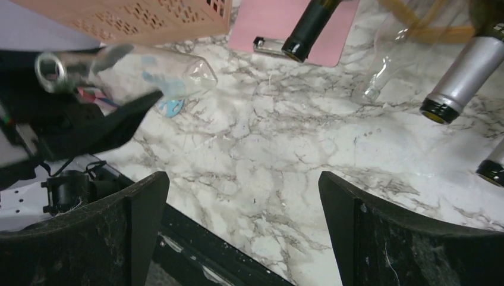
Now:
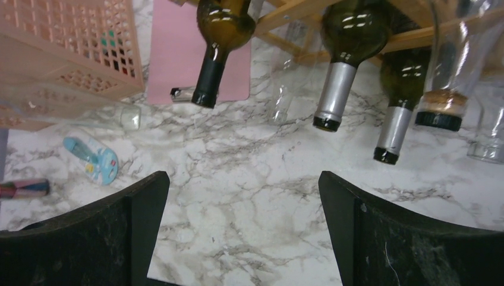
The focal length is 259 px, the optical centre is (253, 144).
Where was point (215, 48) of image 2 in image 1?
out of view
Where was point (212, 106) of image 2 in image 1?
[302, 60]
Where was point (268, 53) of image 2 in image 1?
[376, 20]
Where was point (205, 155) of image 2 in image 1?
[271, 115]
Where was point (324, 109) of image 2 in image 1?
[445, 92]
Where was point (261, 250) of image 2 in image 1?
[300, 228]
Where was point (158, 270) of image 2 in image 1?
[195, 211]
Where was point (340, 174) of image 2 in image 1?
[415, 178]
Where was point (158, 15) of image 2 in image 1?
out of view
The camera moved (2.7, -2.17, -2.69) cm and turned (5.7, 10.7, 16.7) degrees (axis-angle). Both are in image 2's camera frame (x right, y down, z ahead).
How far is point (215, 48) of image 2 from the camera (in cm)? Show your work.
In image 1: out of view, so can't triangulate
Depth: about 30.8 cm
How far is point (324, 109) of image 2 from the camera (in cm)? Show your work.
In image 1: (445, 92)
Lens distortion: small
Without the rotation = (445, 92) rotated by (-5.7, -10.7, -16.7) degrees = (360, 82)
Parallax in x = 360 - 324 = 36 px
Pixels from centre = 360 - 253 = 107 px
Depth = (focal length * move right - pixels from centre * move ahead) / parallax = (259 * 2.7 - 107 * (-2.69)) / 36 = (699.3 - (-287.83)) / 36 = 987.13 / 36 = 27.4 cm
